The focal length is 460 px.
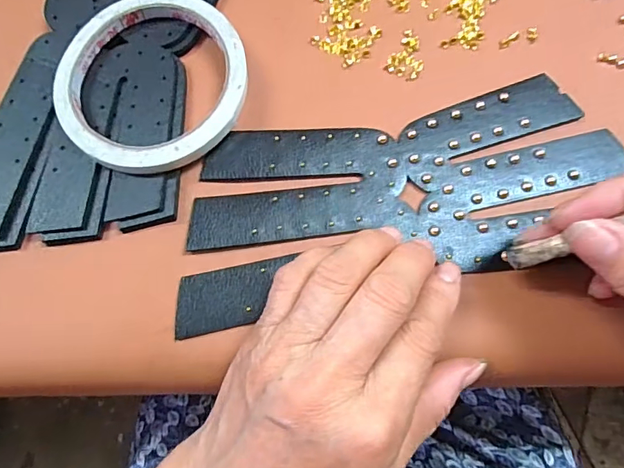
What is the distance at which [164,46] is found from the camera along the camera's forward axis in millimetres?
232

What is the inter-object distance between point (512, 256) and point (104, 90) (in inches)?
8.06

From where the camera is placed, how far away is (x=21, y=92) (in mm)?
221

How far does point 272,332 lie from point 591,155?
0.578 ft

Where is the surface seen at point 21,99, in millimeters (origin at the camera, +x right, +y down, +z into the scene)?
(-146, -67, 220)

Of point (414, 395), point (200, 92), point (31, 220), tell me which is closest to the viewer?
point (414, 395)

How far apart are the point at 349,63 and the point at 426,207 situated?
87 millimetres

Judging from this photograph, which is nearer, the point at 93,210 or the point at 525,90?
the point at 93,210

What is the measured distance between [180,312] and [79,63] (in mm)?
134

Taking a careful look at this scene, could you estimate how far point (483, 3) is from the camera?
25.6 centimetres

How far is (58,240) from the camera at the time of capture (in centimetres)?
20.9

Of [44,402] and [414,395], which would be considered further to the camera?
[44,402]

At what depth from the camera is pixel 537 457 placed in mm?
365

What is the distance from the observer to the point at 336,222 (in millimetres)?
214

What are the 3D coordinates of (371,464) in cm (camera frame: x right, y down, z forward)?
(1.9, 7.5, 15.2)

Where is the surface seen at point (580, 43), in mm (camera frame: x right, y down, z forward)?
(139, -100, 251)

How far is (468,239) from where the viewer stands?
21.5 cm

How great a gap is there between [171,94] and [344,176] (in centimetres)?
9.5

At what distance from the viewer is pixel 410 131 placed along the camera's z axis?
0.750 ft

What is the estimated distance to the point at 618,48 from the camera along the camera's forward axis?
25.1cm

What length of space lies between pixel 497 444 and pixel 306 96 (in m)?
0.309

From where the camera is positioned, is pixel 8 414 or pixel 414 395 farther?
pixel 8 414

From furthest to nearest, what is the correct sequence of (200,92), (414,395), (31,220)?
(200,92)
(31,220)
(414,395)
